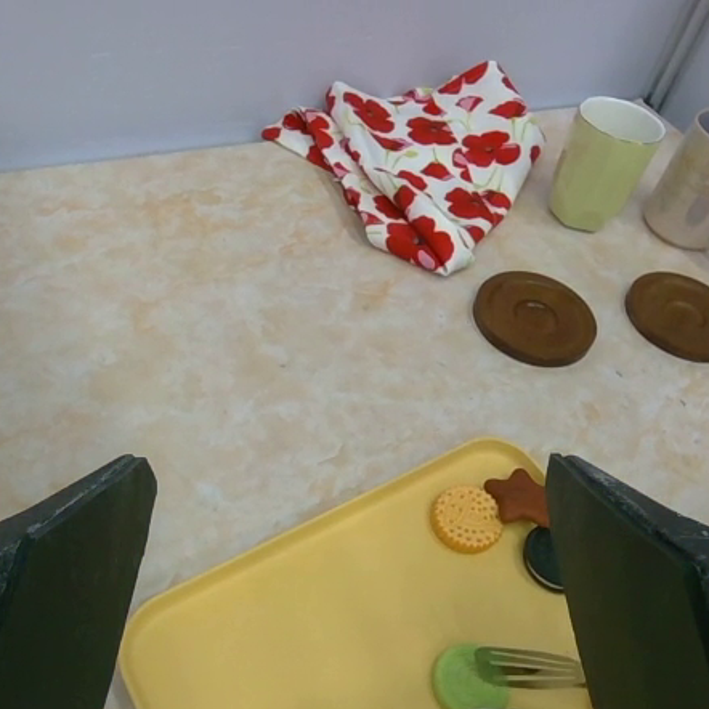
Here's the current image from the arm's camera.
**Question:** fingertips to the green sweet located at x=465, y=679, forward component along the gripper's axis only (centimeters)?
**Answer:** 4.6 cm.

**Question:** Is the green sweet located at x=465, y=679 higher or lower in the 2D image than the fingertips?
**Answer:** Lower.

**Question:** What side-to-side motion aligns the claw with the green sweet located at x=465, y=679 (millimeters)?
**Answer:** Right 69 mm.

